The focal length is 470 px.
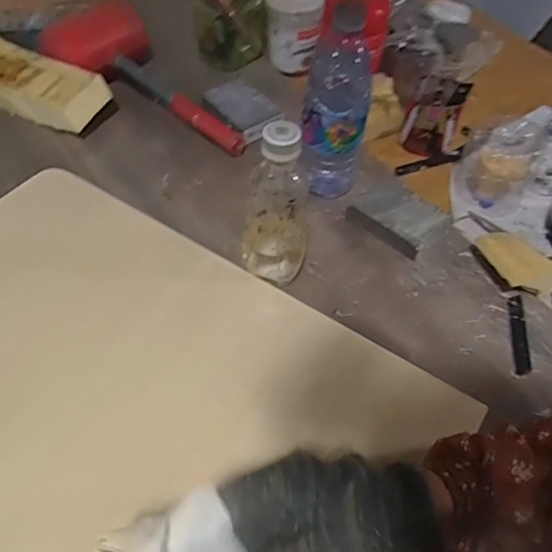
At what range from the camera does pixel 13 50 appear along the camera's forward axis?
66.2 cm

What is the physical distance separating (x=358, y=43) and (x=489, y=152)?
0.201 metres

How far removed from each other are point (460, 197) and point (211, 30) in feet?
1.346

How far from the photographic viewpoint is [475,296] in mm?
497

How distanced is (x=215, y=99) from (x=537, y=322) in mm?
479

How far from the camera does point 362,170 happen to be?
60.4 cm

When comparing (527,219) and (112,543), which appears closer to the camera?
(112,543)

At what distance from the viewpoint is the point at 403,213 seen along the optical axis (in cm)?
53.3

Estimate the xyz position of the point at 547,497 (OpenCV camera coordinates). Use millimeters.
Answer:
(167, 136, 268)

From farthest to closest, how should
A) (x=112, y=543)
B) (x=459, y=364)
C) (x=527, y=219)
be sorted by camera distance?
(x=527, y=219) > (x=459, y=364) > (x=112, y=543)

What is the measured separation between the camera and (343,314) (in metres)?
0.477

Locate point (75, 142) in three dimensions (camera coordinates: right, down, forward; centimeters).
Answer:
(-24.8, -16.1, 62.1)

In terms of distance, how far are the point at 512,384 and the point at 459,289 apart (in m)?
0.118

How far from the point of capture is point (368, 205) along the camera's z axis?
535mm

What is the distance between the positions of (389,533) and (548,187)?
0.520 metres

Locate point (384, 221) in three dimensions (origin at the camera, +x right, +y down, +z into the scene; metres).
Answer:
(0.121, -0.057, 0.530)

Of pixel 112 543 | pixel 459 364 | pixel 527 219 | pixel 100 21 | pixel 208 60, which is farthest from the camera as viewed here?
pixel 208 60

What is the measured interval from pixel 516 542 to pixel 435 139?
1.666ft

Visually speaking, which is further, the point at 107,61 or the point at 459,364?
the point at 107,61

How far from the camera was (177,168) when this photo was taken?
60.0 centimetres

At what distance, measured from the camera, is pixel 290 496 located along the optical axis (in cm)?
23.6

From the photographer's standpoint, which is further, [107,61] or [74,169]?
[107,61]

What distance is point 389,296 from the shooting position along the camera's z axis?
1.628ft
